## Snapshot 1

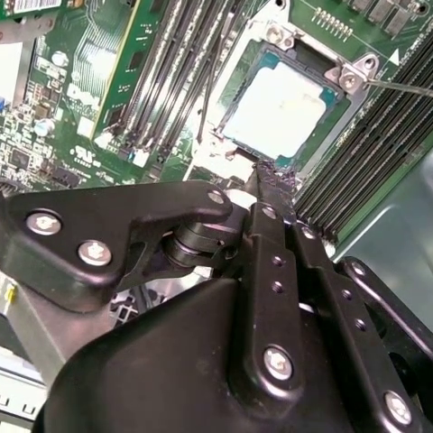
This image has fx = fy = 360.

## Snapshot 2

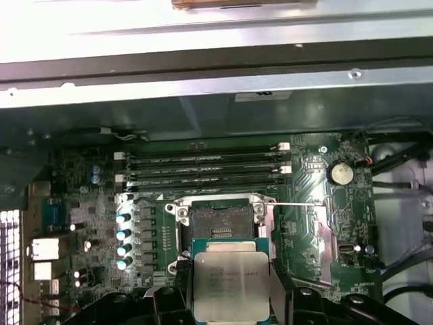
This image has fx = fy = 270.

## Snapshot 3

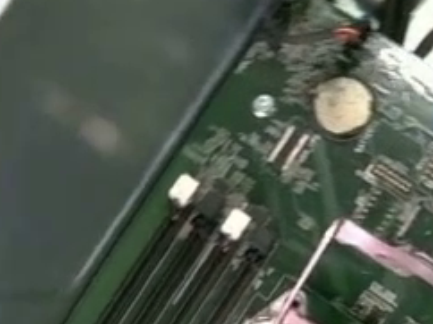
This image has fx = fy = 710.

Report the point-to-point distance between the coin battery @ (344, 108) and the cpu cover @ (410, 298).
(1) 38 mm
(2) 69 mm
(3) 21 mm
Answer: 2
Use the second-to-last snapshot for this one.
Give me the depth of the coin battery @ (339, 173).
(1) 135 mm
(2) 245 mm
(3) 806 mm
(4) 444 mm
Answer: 2
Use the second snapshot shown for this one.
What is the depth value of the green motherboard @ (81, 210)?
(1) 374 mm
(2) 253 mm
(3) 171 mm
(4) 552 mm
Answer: 2
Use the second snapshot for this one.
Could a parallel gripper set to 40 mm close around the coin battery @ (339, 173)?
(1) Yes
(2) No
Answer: 1
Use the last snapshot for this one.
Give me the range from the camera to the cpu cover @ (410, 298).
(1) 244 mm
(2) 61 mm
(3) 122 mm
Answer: 1
